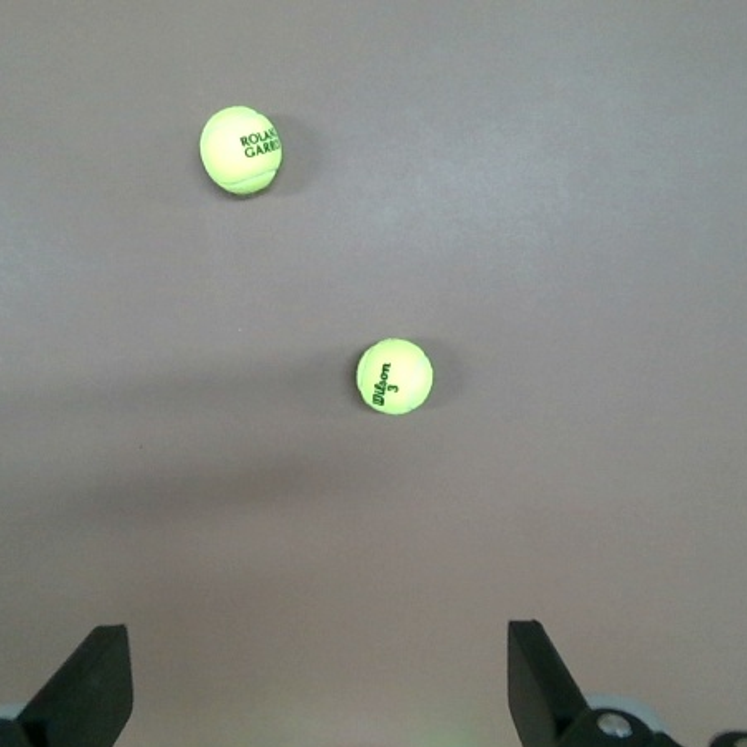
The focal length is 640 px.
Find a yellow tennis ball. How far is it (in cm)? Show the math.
Location: (242, 153)
Endpoints: (240, 106), (240, 194)
Apparent span = 194 - 106 = 88 px
Physical span ~ 6.9 cm
Distance from the camera = focal length * physical span / apparent span = 640 * 6.9 / 88 = 50.2 cm
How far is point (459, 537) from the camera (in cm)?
65.2
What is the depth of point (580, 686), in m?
0.686
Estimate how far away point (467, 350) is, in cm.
61.3
